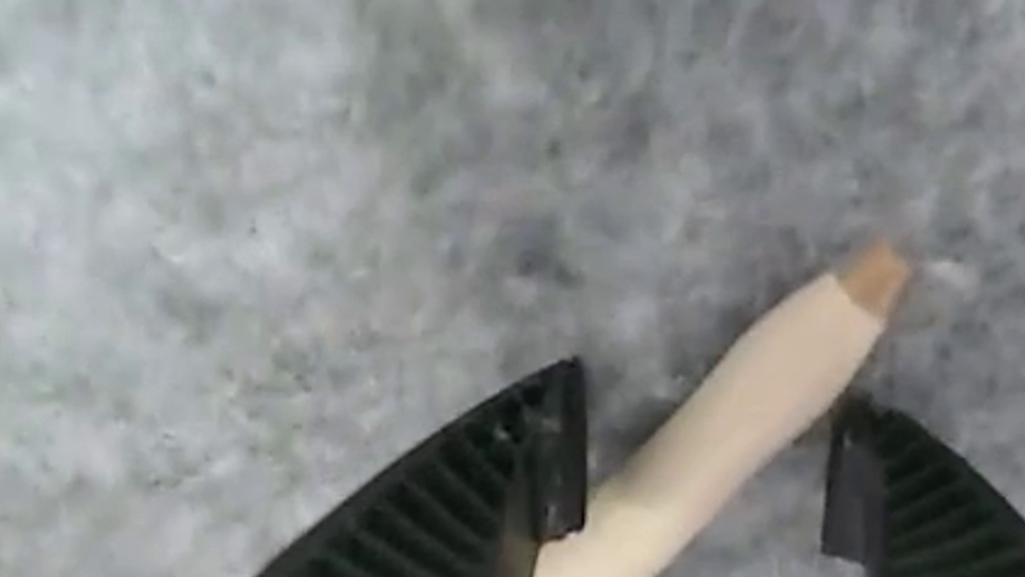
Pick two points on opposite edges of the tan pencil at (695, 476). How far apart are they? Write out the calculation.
Physical size: about 1.0 cm
Edge pixels: (655, 436), (724, 505)
Size in the image = sqrt((724 - 655)^2 + (505 - 436)^2) = 98 px
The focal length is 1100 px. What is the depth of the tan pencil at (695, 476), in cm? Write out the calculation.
Distance = focal length * physical size / size in the image = 1100 * 1.0 / 98 = 11.2 cm
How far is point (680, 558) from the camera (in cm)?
12.9
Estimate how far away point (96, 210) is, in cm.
11.5
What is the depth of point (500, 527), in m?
0.101
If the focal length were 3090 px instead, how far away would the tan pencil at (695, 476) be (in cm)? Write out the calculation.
Distance = focal length * physical size / size in the image = 3090 * 1.0 / 98 = 31.5 cm
